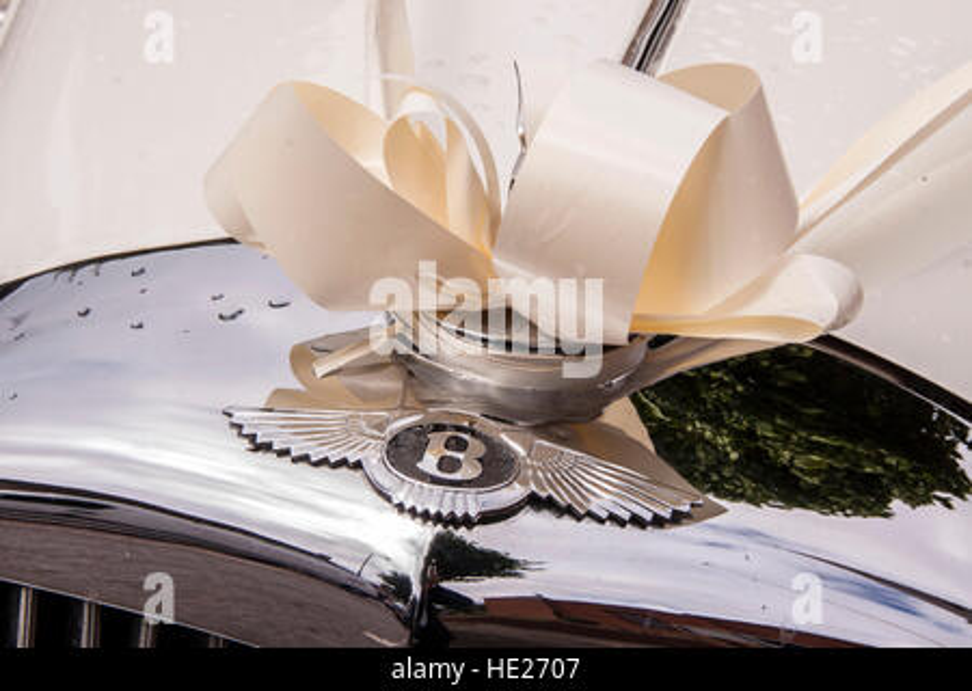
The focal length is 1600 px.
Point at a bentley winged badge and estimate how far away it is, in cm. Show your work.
Pixel: (461, 465)
Edges: (232, 422), (698, 504)
Size in the image = √((698 - 232)² + (504 - 422)²) = 473 px
True size ≈ 14.5 cm
Depth = focal length · true size / size in the image = 1600 · 14.5 / 473 = 49.0 cm
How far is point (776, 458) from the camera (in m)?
0.515
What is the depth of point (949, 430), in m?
0.551
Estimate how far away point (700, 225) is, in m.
0.470
